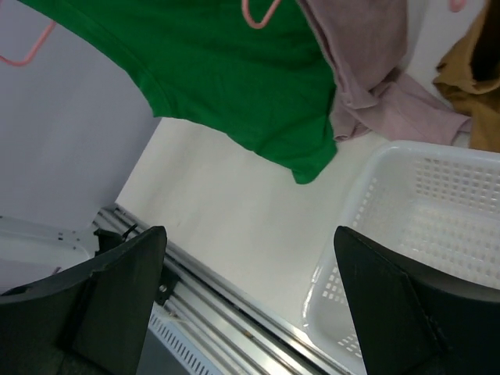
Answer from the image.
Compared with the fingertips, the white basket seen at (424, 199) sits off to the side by 241 mm right.
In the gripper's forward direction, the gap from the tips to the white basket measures 181 mm.
